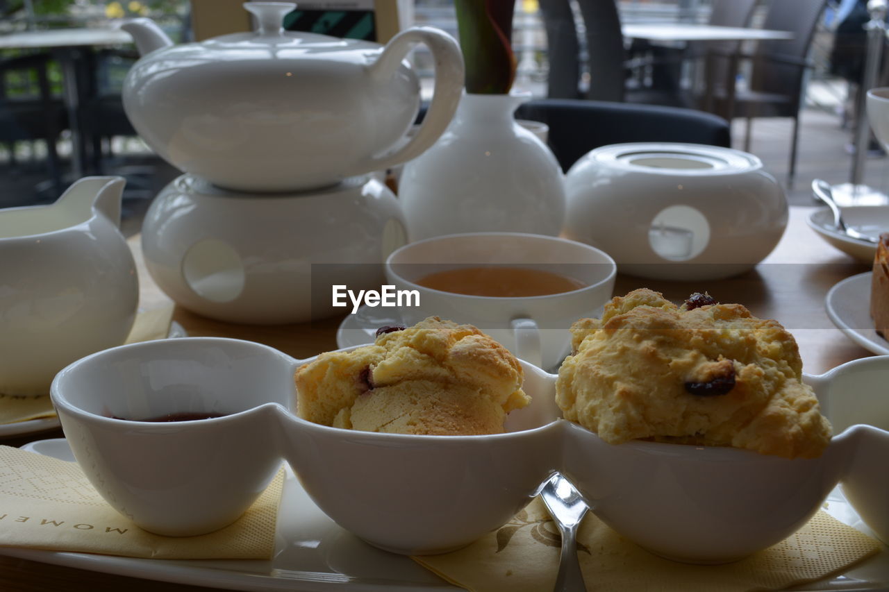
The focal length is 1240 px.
**Which is largest, the scone with cranberry near (690, 377) or the teapot warmer stand near (269, 247)?**
teapot warmer stand

**The teapot warmer stand near (269, 247) or the scone with cranberry near (690, 377), which one's closer?**
scone with cranberry

